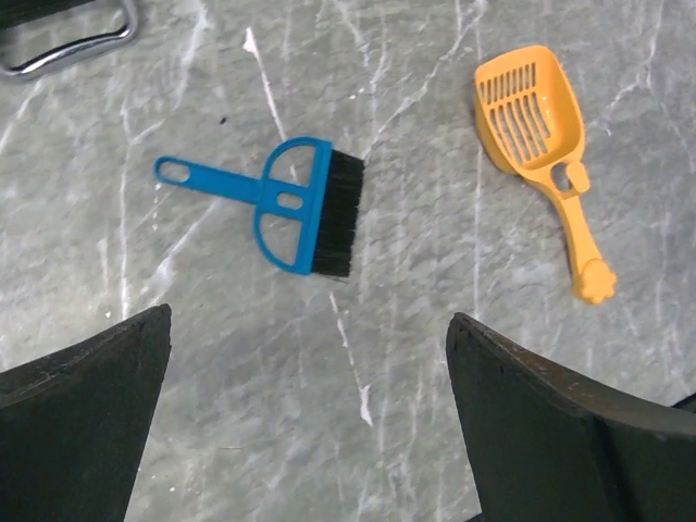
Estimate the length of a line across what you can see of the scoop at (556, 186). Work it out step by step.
True span ≈ 24.0 cm
Endpoints: (501, 54), (604, 300)
Apparent span = √((604 − 501)² + (300 − 54)²) = 267 px
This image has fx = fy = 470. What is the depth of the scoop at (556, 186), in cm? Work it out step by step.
Distance from the camera = focal length × true span ÷ apparent span = 470 × 24.0 ÷ 267 = 42.2 cm
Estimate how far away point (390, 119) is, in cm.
40.0
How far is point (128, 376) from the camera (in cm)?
11.7
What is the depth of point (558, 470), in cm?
7.6
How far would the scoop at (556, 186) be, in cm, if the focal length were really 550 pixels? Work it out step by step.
Distance from the camera = focal length × true span ÷ apparent span = 550 × 24.0 ÷ 267 = 49.4 cm
